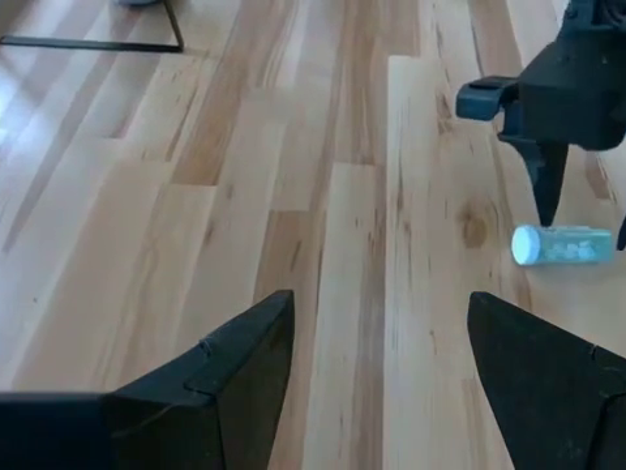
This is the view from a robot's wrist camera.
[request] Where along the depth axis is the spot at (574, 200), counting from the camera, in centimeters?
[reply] It's 31.1 cm away.
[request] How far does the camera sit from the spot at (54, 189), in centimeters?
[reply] 34.4 cm or so.
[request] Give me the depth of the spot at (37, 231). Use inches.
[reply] 12.7 in from the camera.
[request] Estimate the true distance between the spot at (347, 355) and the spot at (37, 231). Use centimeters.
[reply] Around 24.2 cm, point to point.
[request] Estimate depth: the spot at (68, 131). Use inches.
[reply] 14.9 in.
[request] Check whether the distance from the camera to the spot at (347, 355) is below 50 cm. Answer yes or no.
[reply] Yes.
